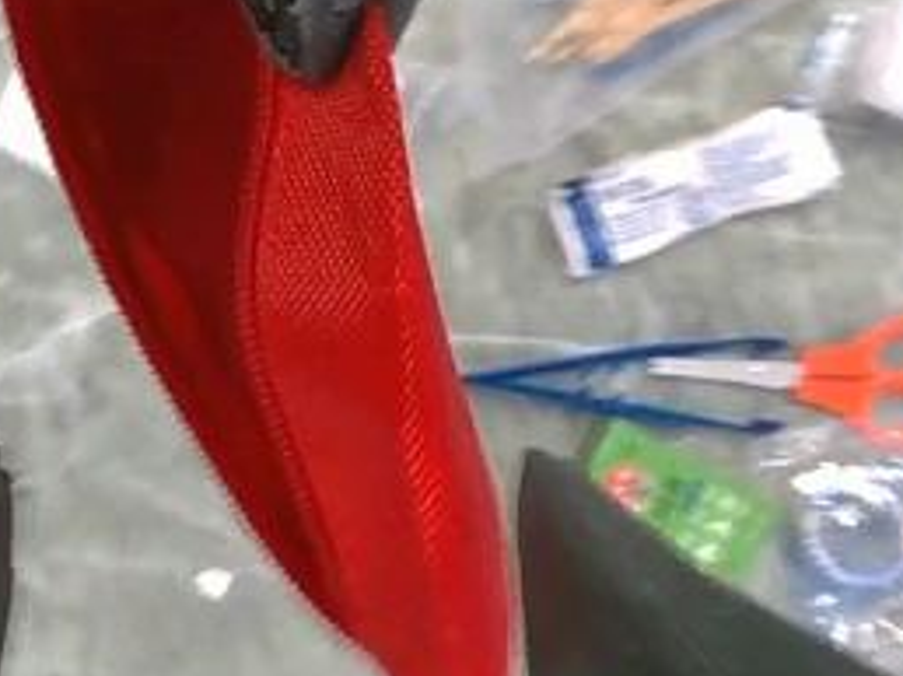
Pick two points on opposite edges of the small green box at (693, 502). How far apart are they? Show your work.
Actual size ≈ 6.2 cm
Endpoints: (599, 435), (764, 553)
Size in pixels = √((764 - 599)² + (553 - 435)²) = 203 px
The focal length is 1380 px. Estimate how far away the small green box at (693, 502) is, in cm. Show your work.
Depth = focal length · actual size / size in pixels = 1380 · 6.2 / 203 = 42.1 cm
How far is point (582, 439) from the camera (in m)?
0.412
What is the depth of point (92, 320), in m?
0.399
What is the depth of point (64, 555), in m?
0.401
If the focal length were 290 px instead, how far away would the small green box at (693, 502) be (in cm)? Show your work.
Depth = focal length · actual size / size in pixels = 290 · 6.2 / 203 = 8.9 cm
